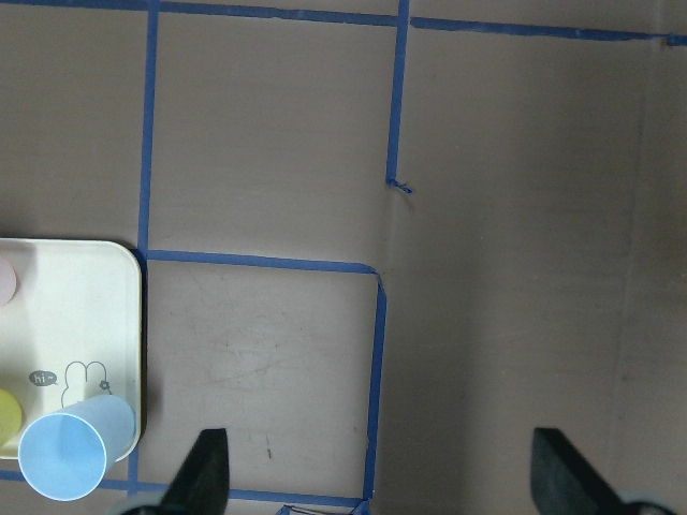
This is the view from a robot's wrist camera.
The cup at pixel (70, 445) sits 43.9 cm from the gripper's fingertips.
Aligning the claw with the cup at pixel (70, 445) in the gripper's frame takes 28.0 cm to the left and 15.7 cm down.
